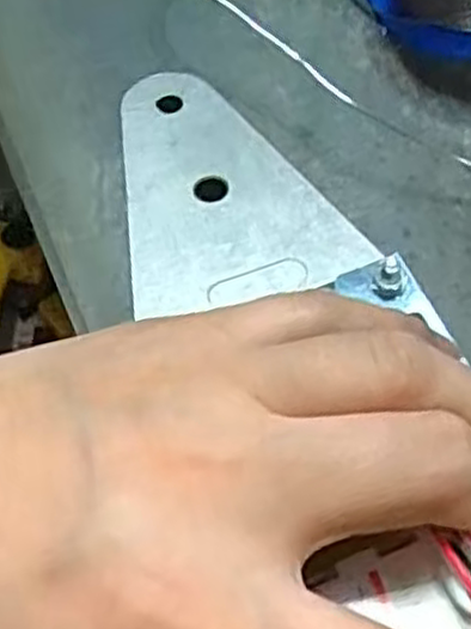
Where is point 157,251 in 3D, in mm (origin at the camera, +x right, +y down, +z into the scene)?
(-20, -17, 220)

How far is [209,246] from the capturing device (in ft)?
0.722

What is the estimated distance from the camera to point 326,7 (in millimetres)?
277

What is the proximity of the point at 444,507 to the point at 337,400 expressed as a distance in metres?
0.027

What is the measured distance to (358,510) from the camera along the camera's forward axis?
0.483 ft

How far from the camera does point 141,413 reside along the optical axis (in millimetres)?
152

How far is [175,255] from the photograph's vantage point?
0.219 meters

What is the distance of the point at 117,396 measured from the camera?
0.155m

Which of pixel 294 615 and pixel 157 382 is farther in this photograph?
pixel 157 382

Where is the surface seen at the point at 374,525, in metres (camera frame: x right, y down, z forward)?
(0.025, 0.037, 0.151)

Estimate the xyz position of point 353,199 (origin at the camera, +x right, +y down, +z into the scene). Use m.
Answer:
(0.036, -0.035, 0.249)

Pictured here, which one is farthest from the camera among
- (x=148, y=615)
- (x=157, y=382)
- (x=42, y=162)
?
(x=42, y=162)

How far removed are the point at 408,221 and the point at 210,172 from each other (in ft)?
0.199

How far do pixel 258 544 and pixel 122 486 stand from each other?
25 millimetres

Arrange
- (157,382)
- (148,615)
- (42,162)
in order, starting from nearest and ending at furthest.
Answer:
(148,615)
(157,382)
(42,162)

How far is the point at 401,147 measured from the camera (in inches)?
10.00

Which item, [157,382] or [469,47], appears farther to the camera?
[469,47]

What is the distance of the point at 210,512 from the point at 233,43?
176mm

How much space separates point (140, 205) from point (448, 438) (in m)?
0.114

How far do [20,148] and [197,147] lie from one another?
0.192ft

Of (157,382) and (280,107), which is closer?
(157,382)

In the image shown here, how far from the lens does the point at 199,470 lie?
0.145m

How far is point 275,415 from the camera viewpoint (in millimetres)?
152
